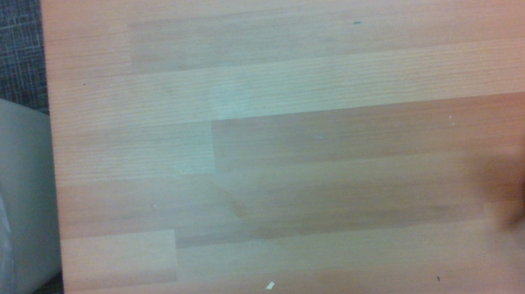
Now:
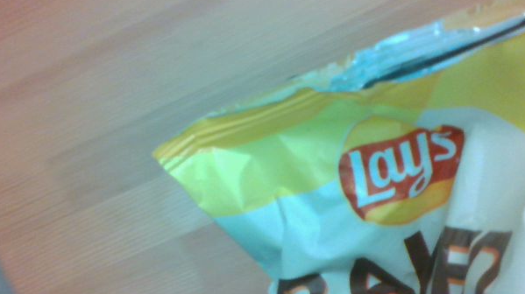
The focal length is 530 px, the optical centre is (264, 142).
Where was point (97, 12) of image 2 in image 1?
out of view
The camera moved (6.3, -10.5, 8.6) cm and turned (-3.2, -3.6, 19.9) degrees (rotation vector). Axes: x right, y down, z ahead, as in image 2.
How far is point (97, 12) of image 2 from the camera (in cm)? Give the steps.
In image 1: out of view, so can't triangulate
Depth by eye ≈ 31.5 cm
